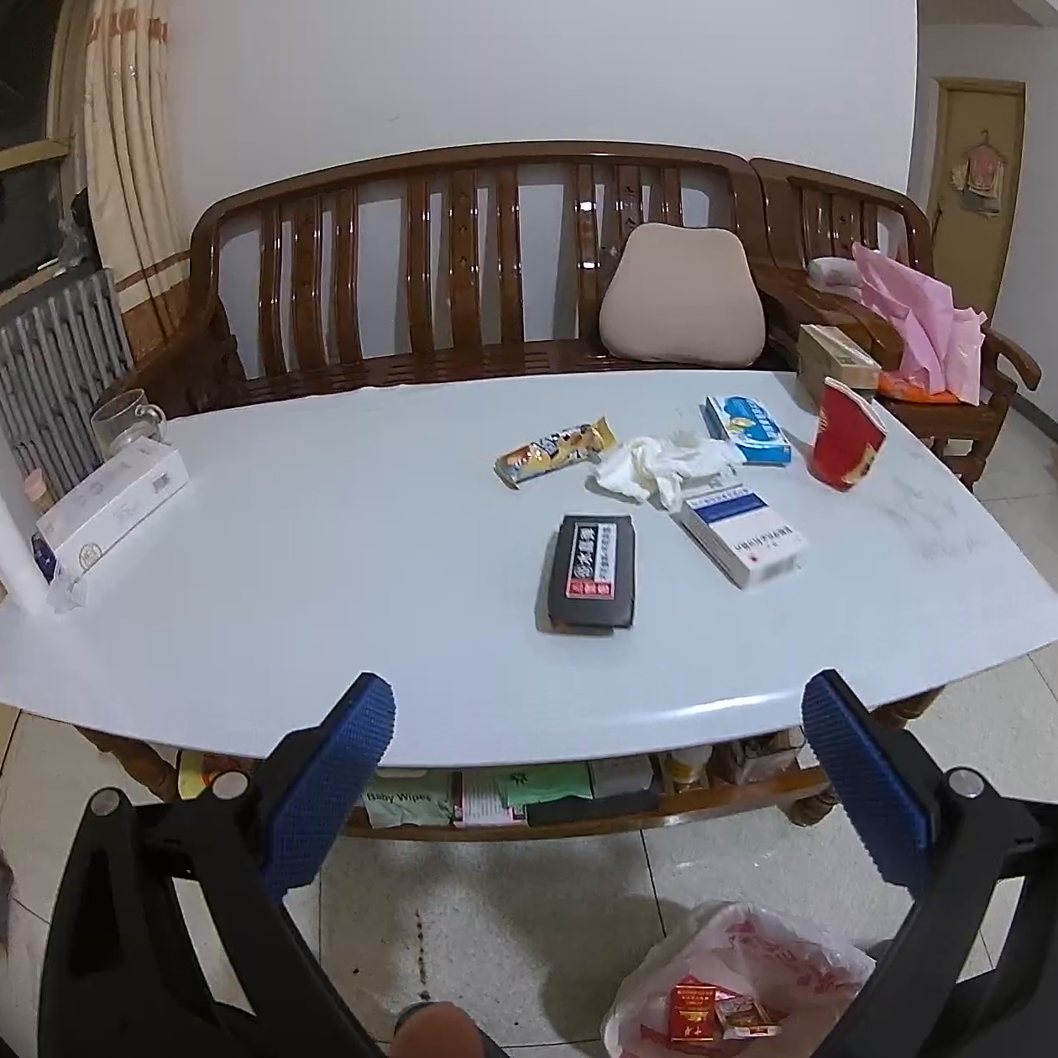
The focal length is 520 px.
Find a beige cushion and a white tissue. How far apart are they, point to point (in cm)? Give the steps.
Beige cushion: at (683, 297), depth ≈ 117.5 cm
White tissue: at (641, 468), depth ≈ 41.6 cm
Offset in the image plane ≈ 55.9 cm
Depth offset = 117.5 - 41.6 = 75.9 cm
Distance = √(offset in the image plane² + depth offset²) = √(55.9² + 75.9²) = 94.3 cm
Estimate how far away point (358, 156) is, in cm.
105.7
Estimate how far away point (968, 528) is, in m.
0.397
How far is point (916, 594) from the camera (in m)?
0.337
